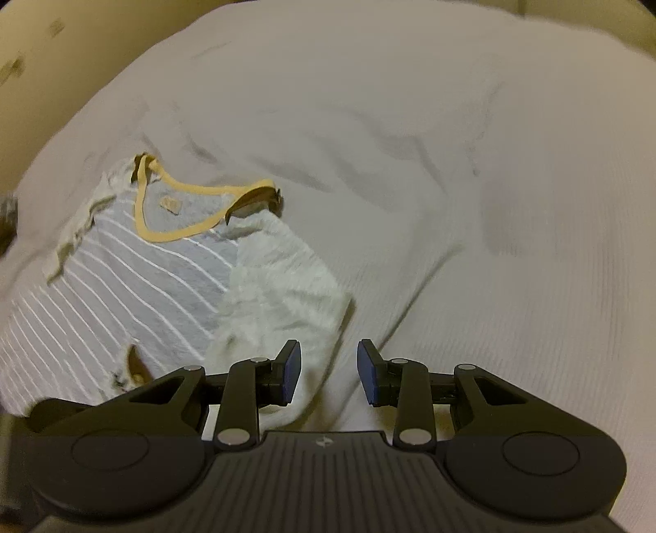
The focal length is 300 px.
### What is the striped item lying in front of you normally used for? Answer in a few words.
Wearing on the upper body

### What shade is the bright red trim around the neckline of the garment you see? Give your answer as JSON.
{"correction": "The neckline trim is not bright red.", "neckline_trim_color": "mustard yellow"}

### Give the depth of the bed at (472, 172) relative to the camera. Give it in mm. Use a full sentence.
Measured from the camera, the bed at (472, 172) is 233 millimetres away.

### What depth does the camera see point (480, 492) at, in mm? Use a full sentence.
From where the picture was taken, point (480, 492) is about 38 millimetres away.

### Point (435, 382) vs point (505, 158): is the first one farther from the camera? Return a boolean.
False

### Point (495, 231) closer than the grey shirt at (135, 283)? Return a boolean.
True

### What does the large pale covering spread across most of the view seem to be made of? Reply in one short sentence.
It seems to be made of soft woven fabric.

